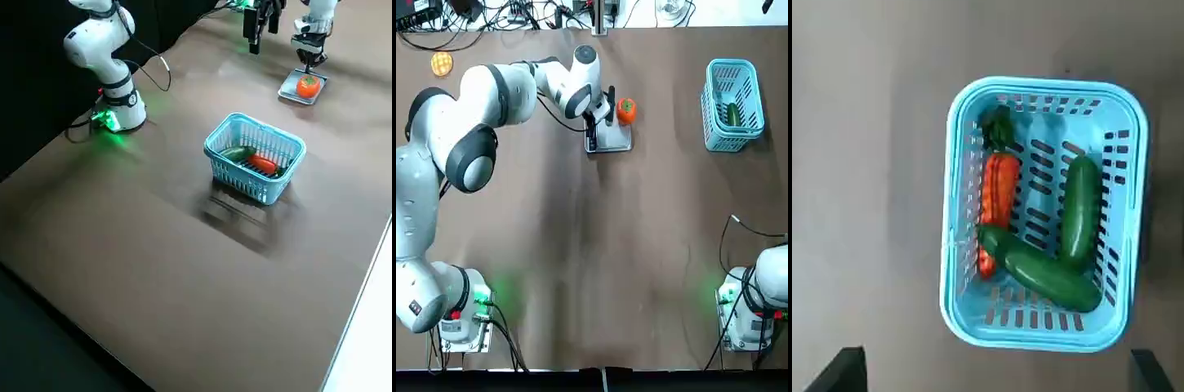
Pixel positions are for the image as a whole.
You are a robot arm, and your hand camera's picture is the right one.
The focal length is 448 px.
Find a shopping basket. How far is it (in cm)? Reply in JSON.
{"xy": [1121, 241], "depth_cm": 47.7}
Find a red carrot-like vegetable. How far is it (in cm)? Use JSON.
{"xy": [998, 199], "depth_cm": 56.1}
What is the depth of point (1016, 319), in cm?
50.5
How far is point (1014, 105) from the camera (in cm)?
52.5
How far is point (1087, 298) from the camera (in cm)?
52.1
